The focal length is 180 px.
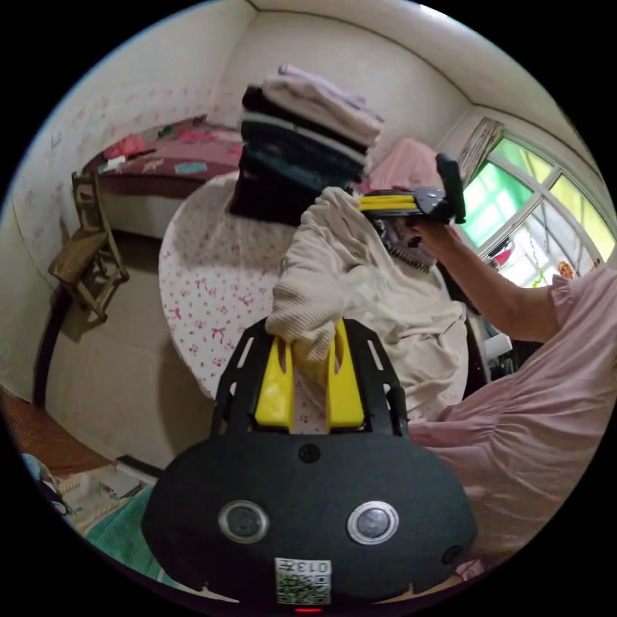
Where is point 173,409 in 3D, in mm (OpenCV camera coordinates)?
(-826, 576, 819)

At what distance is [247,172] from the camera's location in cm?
39.3

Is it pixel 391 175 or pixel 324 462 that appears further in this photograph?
pixel 391 175

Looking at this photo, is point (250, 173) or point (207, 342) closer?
point (207, 342)

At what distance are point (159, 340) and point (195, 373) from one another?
106.6 centimetres

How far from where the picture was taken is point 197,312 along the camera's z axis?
326 mm

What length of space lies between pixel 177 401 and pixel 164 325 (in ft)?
1.729

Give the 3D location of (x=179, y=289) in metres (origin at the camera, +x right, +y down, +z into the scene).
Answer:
(-0.281, -0.053, 0.329)

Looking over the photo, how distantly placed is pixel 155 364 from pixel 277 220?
45.23 inches

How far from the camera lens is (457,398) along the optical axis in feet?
1.700

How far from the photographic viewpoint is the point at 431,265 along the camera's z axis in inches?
33.82

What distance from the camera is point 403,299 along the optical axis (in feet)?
2.096

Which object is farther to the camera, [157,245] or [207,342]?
[157,245]

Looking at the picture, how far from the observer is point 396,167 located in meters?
1.813

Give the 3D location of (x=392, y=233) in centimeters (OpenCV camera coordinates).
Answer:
(38.5, -37.6, 74.5)

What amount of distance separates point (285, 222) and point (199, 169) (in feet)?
2.664

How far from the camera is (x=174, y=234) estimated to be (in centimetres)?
38.2

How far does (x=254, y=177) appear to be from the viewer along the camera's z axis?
1.349 ft

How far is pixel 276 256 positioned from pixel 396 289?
46.3cm

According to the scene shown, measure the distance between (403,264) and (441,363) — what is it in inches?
19.36

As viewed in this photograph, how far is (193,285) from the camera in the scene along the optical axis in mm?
347

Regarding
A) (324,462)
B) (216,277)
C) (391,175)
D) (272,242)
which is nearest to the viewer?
(324,462)

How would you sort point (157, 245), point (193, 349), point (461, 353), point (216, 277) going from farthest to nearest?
point (157, 245), point (461, 353), point (216, 277), point (193, 349)
